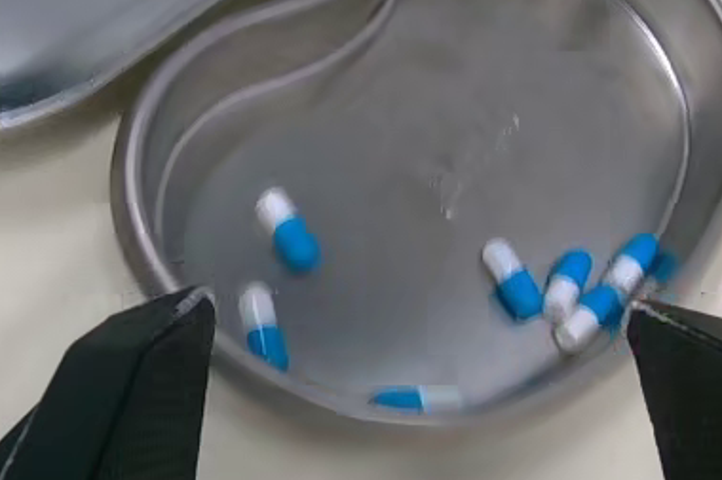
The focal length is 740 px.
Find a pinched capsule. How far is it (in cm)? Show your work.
Pixel: (521, 296)
Edges: (491, 239), (530, 317)
Span in pixels = sqrt((530 - 491)^2 + (317 - 239)^2) = 87 px
True span ≈ 2.2 cm
Distance from the camera = focal length * true span / span in pixels = 740 * 2.2 / 87 = 18.7 cm
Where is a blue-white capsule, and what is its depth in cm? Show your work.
Pixel: (297, 245)
Edges: (263, 194), (310, 268)
Span in pixels = sqrt((310 - 263)^2 + (268 - 194)^2) = 88 px
True span ≈ 2.1 cm
Distance from the camera = focal length * true span / span in pixels = 740 * 2.1 / 88 = 17.7 cm
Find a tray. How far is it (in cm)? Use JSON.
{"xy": [521, 69], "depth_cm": 21.0}
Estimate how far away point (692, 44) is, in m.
0.213
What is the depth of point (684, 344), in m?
0.087
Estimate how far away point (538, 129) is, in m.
0.204
